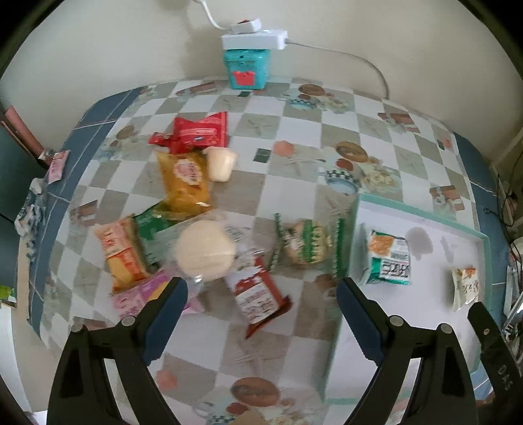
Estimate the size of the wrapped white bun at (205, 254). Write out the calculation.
Real span ≈ 5.5 cm
Edges: (186, 227), (222, 277)
Apparent span = sqrt((222 - 186)^2 + (277 - 227)^2) = 62 px
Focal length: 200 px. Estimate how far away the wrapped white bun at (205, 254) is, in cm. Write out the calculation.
Depth = focal length * real span / apparent span = 200 * 5.5 / 62 = 17.7 cm
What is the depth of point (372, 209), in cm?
21.6
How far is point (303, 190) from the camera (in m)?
0.24
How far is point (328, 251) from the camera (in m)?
0.19
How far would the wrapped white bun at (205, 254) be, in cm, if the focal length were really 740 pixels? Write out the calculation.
Depth = focal length * real span / apparent span = 740 * 5.5 / 62 = 65.6 cm
